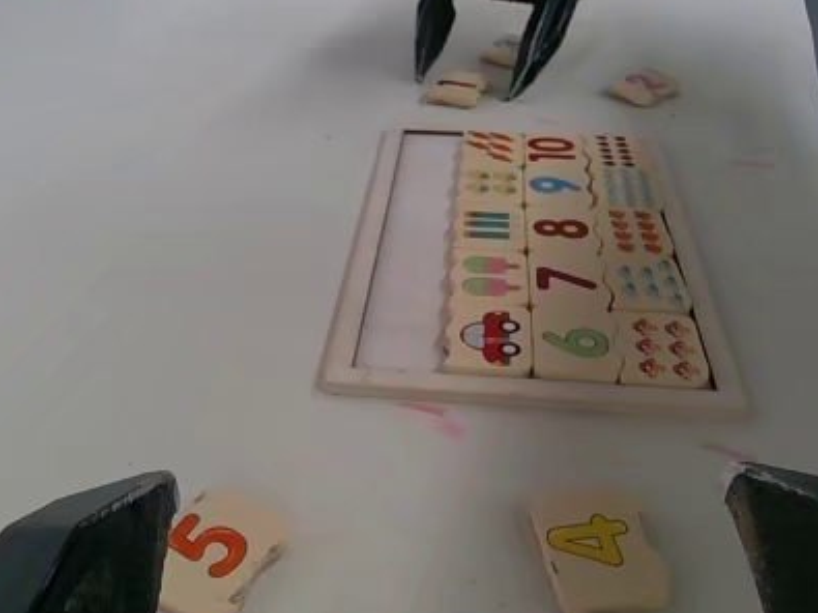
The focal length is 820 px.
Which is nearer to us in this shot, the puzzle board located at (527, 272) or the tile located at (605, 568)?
The tile, I think.
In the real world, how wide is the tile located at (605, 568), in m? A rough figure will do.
roughly 0.03m
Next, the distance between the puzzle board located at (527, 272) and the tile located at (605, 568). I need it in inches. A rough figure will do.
Roughly 5in.
